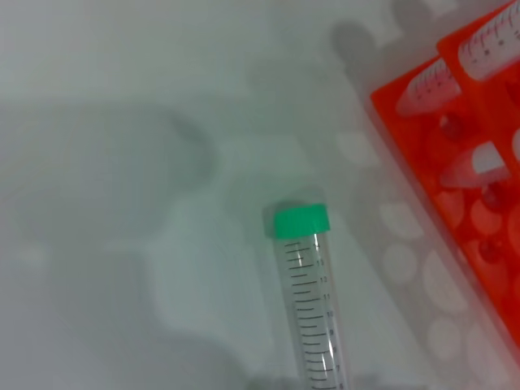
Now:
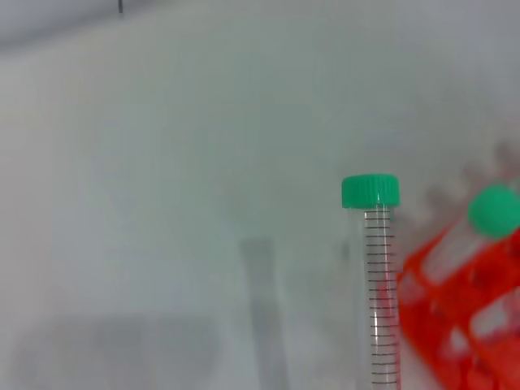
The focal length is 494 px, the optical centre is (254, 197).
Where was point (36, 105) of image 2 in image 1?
out of view
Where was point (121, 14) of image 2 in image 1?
out of view
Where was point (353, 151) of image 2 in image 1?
out of view
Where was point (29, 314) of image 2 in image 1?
out of view
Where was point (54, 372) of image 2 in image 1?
out of view
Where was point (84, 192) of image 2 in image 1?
out of view
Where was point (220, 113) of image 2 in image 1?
out of view
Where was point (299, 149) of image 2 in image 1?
out of view
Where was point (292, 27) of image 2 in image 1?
out of view
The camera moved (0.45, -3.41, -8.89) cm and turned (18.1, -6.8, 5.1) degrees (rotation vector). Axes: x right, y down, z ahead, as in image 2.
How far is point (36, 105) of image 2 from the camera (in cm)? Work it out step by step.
Match in image 1: out of view, so can't triangulate
Estimated depth: about 32.1 cm
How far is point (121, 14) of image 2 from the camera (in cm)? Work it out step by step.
Match in image 1: out of view, so can't triangulate
Estimated depth: about 36.7 cm
